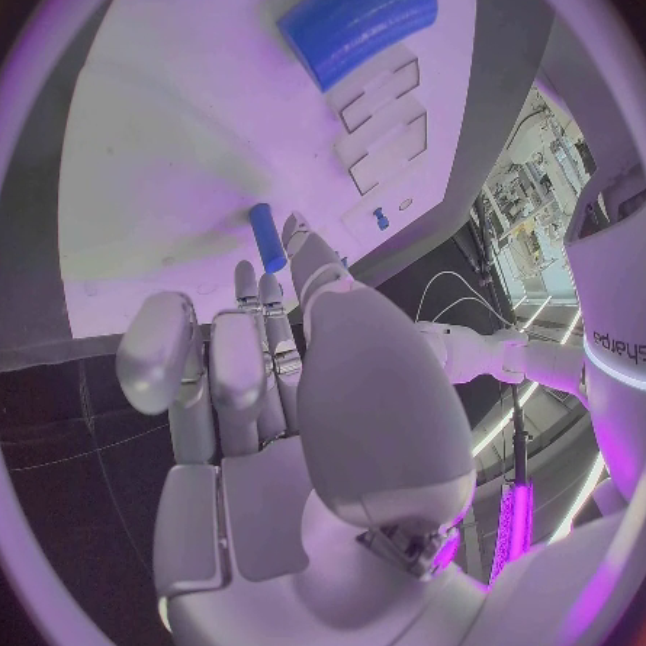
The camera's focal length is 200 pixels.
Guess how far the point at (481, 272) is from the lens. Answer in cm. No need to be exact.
62 cm
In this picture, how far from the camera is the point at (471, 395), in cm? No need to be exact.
96 cm
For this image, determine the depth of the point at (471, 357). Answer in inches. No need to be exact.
14 in
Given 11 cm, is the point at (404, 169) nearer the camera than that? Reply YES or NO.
NO
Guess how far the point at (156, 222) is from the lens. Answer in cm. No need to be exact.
10 cm
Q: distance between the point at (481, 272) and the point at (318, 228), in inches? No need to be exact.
30 in
